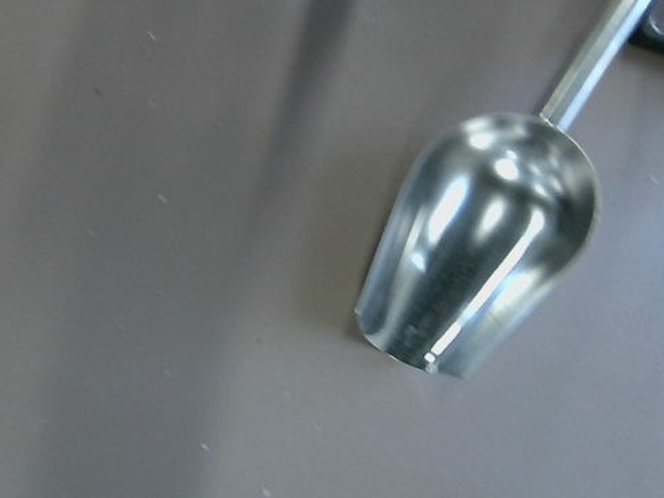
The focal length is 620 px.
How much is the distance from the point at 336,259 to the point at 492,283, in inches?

3.3 inches

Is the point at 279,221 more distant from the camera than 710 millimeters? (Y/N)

N

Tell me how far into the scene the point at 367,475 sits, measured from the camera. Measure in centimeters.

35.1 centimeters

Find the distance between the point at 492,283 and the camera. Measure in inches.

13.2 inches

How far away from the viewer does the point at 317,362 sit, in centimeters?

34.8 centimeters

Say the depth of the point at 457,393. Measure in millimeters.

354 millimeters

